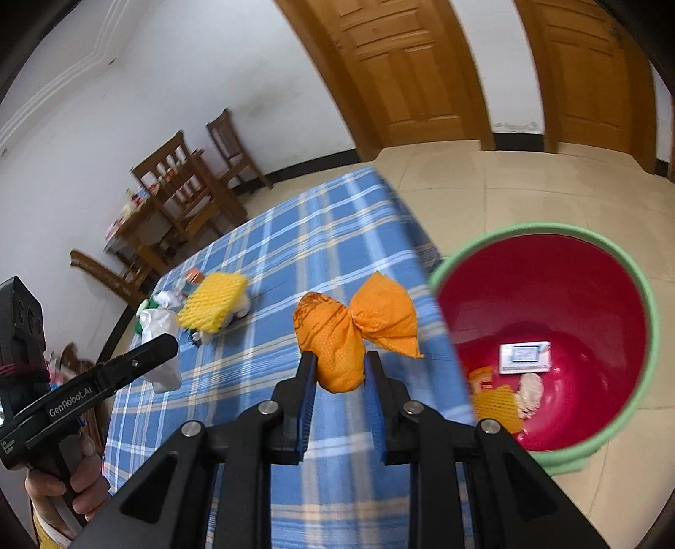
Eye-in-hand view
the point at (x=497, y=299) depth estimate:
30 centimeters
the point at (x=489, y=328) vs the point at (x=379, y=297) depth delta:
21 centimeters
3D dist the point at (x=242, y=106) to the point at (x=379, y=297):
235 centimeters
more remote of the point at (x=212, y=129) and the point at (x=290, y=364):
The point at (x=212, y=129)
